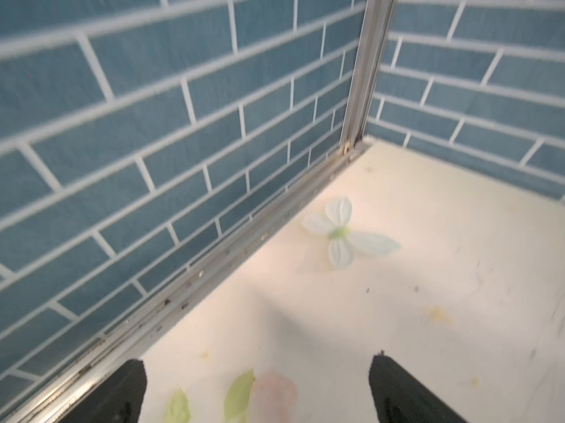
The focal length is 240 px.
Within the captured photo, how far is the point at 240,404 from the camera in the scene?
186mm

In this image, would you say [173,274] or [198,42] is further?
[173,274]

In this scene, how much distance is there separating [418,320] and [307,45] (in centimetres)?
32.1

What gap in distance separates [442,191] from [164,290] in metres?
0.417

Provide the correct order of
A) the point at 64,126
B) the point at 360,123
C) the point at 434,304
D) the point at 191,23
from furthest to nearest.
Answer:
1. the point at 360,123
2. the point at 434,304
3. the point at 191,23
4. the point at 64,126

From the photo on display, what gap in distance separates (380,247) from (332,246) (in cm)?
5.7

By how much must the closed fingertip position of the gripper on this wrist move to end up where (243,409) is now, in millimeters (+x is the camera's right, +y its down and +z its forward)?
(-22, 97, 92)

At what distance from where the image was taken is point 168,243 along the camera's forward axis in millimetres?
279

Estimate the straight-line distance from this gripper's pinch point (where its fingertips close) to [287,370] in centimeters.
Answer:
13.9

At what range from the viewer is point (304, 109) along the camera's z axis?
373 mm

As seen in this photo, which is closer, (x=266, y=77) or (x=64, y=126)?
(x=64, y=126)

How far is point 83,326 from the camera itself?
0.760 ft

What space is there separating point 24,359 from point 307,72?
1.453 feet

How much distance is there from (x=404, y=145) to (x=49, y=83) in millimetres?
503

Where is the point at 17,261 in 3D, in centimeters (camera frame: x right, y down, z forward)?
(-20.9, 3.6, 16.4)

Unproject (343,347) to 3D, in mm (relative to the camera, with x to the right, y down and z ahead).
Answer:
(55, 119, 222)

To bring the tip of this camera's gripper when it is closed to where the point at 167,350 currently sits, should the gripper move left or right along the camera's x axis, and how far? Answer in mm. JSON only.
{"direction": "left", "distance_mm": 101}

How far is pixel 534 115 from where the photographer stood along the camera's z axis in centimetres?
35.7

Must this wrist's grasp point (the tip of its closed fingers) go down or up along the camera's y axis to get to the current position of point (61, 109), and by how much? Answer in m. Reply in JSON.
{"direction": "up", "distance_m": 0.121}

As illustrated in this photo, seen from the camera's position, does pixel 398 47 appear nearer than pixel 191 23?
No

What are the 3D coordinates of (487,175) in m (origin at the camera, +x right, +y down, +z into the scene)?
(0.322, -0.053, 0.418)

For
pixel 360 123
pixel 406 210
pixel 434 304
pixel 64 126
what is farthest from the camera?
pixel 360 123

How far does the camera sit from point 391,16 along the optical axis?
15.07 inches

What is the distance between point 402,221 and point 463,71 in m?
0.223

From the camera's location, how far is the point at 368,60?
1.339 ft

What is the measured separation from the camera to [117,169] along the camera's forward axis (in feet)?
0.640

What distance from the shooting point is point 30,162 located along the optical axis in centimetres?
14.8
